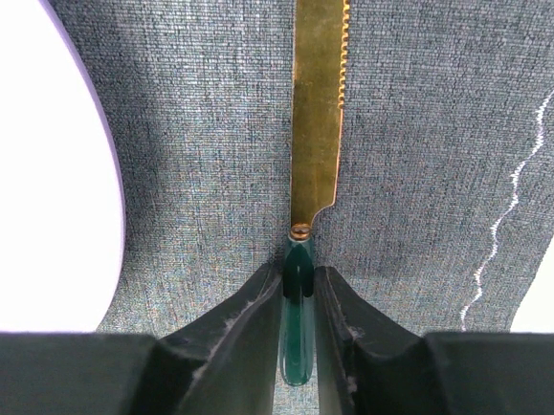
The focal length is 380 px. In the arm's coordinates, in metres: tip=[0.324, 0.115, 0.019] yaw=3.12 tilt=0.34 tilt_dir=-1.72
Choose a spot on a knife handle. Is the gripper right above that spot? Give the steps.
Knife handle: pixel (297, 344)
Where the gripper would land: (297, 273)
Error right in the picture ≈ 0.000 m
Error up in the picture ≈ -0.028 m
Picture right, in the arm's axes = (cos(yaw), sin(yaw)) = (cos(3.12), sin(3.12)) = (-1.000, 0.022)
Picture up, in the arm's axes = (-sin(yaw), cos(yaw)) = (-0.022, -1.000)
Move = error right · picture right + error up · picture up = 0.000 · (-1.000, 0.022) + (-0.028) · (-0.022, -1.000) = (0.001, 0.028) m
Target = tip + move = (0.324, 0.115) + (0.001, 0.028) = (0.325, 0.143) m
Length of the move = √(0.001² + 0.028²) = 0.028 m
Lined up (within 0.02 m)? 0.028 ≥ 0.02, so no
